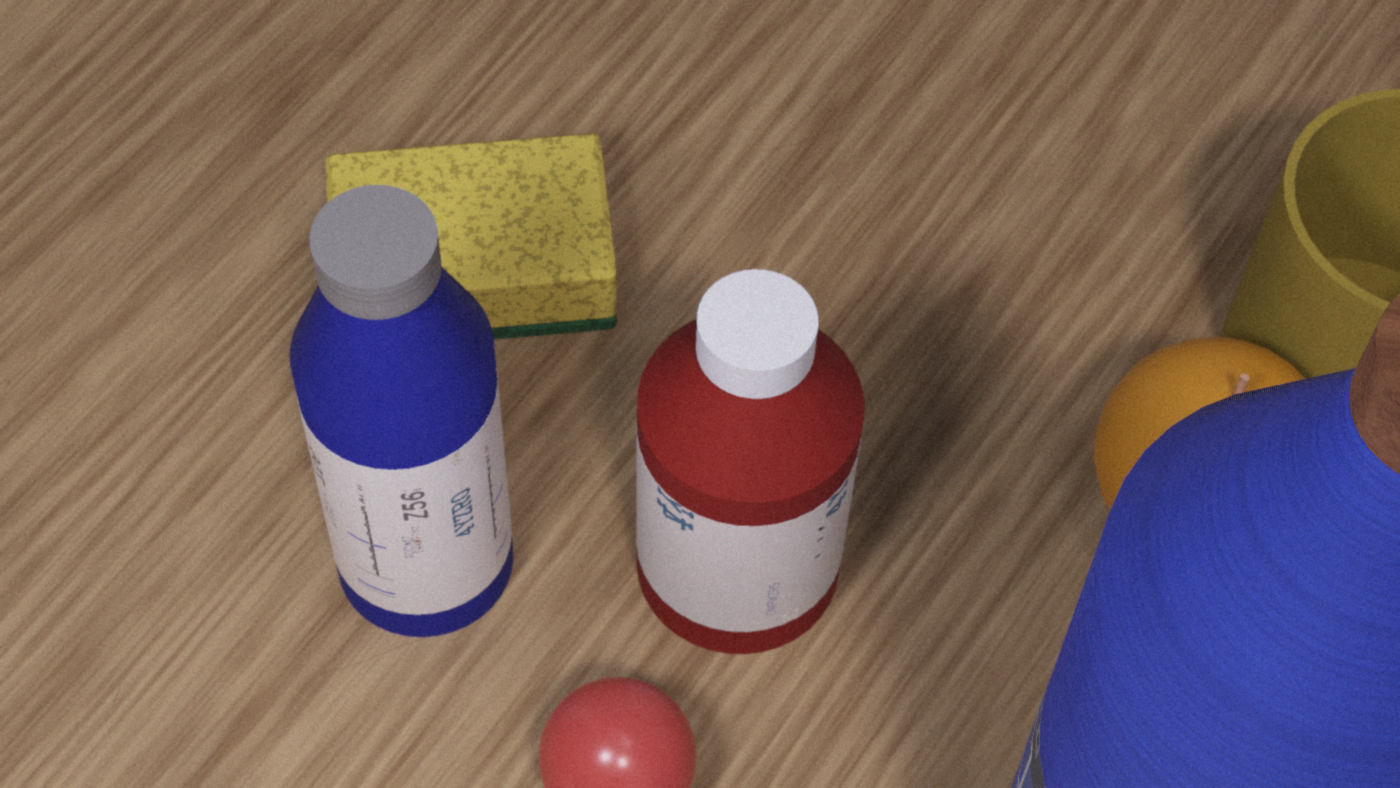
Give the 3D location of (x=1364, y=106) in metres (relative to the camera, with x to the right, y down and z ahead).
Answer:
(0.193, -0.083, 0.680)

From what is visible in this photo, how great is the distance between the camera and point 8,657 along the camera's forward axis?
2.192 ft

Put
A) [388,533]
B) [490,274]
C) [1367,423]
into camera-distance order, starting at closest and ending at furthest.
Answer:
[1367,423], [388,533], [490,274]

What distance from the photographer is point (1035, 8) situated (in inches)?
31.72

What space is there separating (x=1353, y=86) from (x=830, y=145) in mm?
180

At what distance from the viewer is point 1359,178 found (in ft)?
2.34

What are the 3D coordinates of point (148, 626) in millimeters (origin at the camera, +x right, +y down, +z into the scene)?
(-159, 67, 674)

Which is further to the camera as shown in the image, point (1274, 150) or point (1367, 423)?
point (1274, 150)

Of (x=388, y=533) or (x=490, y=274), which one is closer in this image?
(x=388, y=533)

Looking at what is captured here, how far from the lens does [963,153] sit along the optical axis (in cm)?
77.2

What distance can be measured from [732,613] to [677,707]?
0.114 feet

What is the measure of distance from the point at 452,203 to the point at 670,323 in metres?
0.08

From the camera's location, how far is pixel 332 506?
0.63 meters

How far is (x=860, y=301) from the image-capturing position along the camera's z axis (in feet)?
2.43

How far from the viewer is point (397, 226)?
1.812 feet

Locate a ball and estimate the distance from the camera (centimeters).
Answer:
(617, 738), 61.4 centimeters

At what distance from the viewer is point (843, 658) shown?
67.4 cm

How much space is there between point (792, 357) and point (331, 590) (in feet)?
0.59

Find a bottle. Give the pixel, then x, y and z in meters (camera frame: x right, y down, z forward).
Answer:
[402, 418], at (-0.073, 0.006, 0.576)
